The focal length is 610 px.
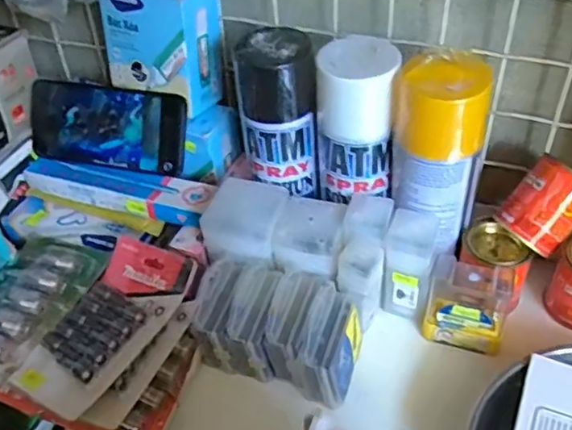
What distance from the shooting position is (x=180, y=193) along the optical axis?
21.62 inches

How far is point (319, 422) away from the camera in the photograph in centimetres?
27.3

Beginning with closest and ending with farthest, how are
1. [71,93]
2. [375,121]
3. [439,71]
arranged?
[439,71] < [375,121] < [71,93]

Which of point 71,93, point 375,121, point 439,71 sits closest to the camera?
point 439,71

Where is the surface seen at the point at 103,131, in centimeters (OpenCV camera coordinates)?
(-17.5, -7.9, 58.4)

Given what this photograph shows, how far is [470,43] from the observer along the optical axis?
51.0 cm

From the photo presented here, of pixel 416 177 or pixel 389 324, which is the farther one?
pixel 389 324

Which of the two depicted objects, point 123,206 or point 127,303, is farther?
point 123,206

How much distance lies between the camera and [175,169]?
563 mm

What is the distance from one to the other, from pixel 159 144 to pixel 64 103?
0.108 metres

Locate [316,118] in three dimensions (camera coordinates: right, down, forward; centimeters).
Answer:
(2.5, -7.8, 49.6)

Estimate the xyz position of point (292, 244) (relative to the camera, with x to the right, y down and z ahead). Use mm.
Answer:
(5, 24, 492)

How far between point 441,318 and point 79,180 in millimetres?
353

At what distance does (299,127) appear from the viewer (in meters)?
0.497

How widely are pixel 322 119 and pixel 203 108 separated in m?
0.142

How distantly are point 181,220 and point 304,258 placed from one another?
0.391ft

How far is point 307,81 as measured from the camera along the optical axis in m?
0.471

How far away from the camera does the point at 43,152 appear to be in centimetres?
61.3

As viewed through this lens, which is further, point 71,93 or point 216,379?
point 71,93

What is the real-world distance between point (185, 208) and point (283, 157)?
0.100m

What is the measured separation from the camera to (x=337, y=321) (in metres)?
0.465

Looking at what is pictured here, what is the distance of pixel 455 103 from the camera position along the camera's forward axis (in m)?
0.416

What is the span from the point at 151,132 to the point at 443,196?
0.271m
